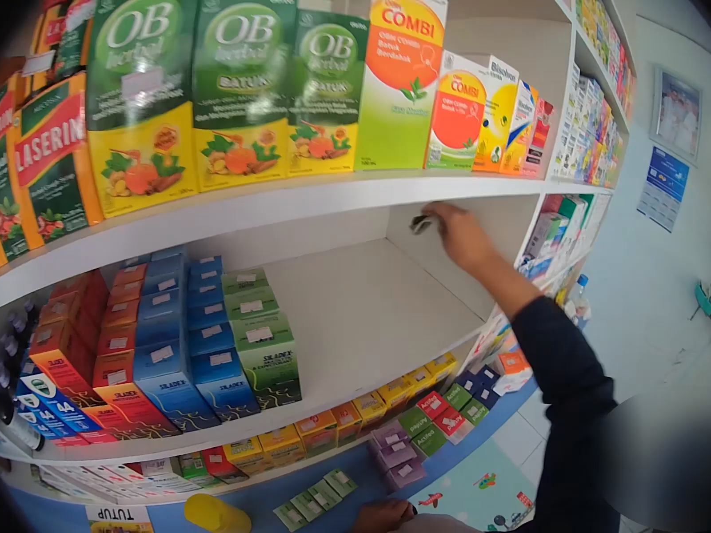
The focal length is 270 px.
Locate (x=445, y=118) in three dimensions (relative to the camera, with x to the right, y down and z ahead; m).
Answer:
(0.066, -0.111, 0.174)

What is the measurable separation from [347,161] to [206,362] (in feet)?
0.70

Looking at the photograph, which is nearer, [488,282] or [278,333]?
[278,333]

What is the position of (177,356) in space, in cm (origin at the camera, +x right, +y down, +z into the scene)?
(-15.3, 7.5, 18.8)

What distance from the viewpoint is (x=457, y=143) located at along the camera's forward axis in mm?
192

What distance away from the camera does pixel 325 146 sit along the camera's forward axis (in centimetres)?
14.7

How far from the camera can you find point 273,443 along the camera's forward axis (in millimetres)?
336

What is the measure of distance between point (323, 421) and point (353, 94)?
412 millimetres

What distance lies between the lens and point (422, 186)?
18.6 cm

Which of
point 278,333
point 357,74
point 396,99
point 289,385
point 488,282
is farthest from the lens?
point 488,282

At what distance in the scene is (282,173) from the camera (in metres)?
0.14

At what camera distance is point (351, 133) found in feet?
0.49

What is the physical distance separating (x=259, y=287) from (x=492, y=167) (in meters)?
0.26

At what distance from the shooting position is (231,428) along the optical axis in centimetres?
24.7

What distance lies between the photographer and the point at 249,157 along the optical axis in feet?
0.42

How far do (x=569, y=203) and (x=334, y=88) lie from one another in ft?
1.87

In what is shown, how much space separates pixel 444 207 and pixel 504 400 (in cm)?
51.8

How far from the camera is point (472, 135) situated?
7.62 inches

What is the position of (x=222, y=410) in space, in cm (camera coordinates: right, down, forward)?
(-14.0, 14.9, 23.2)

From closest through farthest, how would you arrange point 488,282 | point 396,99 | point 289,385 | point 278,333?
point 396,99 → point 278,333 → point 289,385 → point 488,282

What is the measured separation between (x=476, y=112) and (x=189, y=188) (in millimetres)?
211

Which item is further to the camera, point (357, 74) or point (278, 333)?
point (278, 333)
